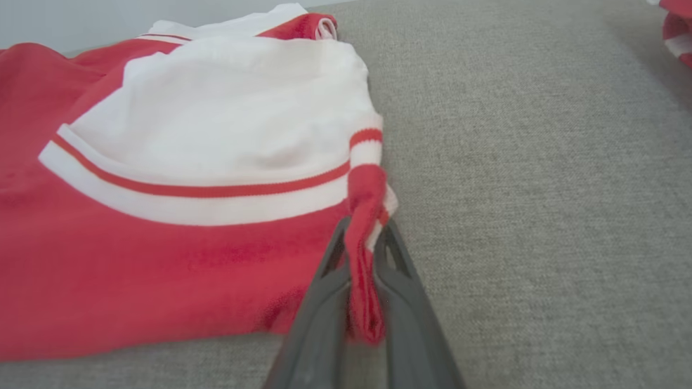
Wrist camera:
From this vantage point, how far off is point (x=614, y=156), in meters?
0.125 meters
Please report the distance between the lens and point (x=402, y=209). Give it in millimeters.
124 millimeters
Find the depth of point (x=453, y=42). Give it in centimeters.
20.9 centimeters
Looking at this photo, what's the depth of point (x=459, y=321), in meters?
0.094 meters
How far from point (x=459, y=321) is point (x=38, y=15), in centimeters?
73.3 centimeters
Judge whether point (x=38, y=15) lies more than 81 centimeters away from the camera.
No
